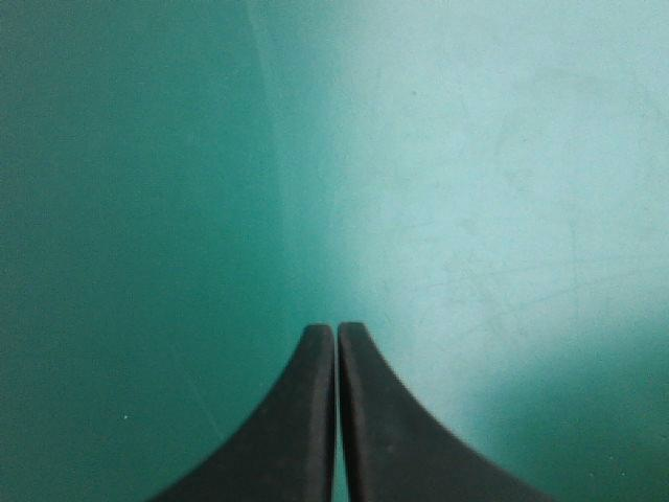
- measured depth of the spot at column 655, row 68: 29.2 cm.
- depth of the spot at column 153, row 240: 28.1 cm.
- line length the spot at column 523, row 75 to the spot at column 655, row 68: 7.5 cm.
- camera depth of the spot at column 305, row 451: 6.9 cm.
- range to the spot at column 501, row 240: 28.2 cm.
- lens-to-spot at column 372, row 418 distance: 7.8 cm.
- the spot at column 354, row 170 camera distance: 28.5 cm.
